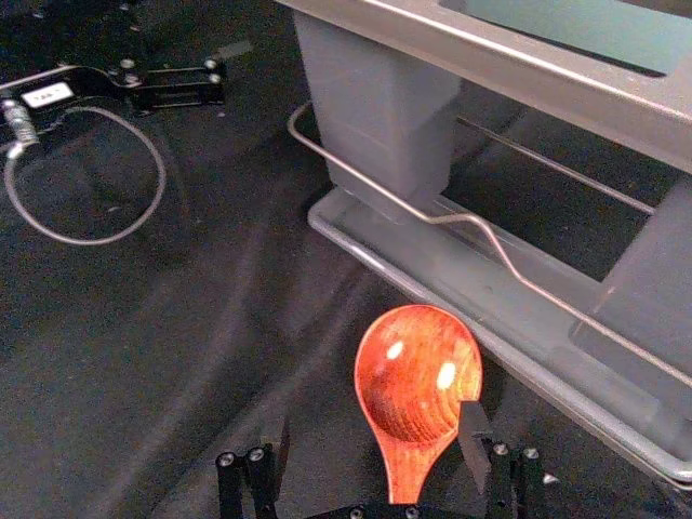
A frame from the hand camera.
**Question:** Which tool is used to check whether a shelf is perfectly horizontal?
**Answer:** A spirit level

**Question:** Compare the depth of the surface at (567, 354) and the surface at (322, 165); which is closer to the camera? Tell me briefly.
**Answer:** The surface at (567, 354), it seems.

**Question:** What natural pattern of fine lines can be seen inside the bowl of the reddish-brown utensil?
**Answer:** Woodgrain

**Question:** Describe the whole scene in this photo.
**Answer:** A glossy reddish-brown utensil lies on a dark cloth surface, close to the dark jaws of a gripper. To the right is a grey plastic rack-like item with a bent metal wire running along it. At the upper left is a black mechanical part with a looped cable.

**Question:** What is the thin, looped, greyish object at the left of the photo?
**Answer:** It is a cable attached to a black mechanical part.

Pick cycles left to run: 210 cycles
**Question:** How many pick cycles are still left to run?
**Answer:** There are 210 pick cycles left to run.

